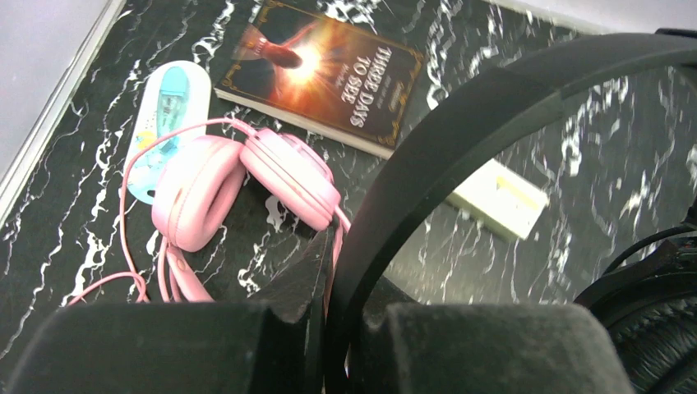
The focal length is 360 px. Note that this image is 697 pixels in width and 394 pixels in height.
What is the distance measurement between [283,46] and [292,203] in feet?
0.72

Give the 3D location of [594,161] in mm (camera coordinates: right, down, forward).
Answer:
(299, -46, 416)

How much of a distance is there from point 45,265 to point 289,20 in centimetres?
37.1

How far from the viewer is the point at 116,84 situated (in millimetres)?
398

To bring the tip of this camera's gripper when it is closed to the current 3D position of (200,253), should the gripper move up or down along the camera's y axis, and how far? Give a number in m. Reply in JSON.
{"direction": "down", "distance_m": 0.036}

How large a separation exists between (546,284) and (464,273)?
0.296ft

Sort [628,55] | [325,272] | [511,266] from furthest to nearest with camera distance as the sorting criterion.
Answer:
[511,266] > [325,272] > [628,55]

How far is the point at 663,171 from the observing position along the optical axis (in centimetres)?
41.9

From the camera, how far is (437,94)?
0.42 meters

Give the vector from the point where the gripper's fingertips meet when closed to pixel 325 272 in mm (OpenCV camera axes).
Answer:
(-3, 4, -45)

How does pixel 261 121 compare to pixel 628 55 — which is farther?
pixel 261 121

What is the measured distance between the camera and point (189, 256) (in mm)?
361

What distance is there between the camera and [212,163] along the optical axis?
0.29m

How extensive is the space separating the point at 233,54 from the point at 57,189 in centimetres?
23.5

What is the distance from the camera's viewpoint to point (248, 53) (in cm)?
40.4

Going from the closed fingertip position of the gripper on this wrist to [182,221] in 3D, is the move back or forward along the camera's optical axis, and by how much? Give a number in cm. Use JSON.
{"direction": "forward", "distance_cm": 13.2}

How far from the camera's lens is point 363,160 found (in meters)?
0.40

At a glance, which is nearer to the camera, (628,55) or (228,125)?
(628,55)

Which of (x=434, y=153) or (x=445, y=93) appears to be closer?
(x=434, y=153)

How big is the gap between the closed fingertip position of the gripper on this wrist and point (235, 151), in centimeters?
18.6

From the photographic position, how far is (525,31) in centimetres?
45.2

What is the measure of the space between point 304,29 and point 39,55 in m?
0.30

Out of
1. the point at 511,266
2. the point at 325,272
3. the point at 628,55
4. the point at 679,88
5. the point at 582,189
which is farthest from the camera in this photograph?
the point at 679,88

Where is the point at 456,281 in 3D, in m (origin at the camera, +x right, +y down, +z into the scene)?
(0.120, 0.086, 0.373)

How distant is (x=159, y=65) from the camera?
40.6cm

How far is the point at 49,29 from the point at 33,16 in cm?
2.1

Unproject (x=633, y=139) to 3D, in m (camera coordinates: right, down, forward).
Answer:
(0.354, -0.074, 0.426)
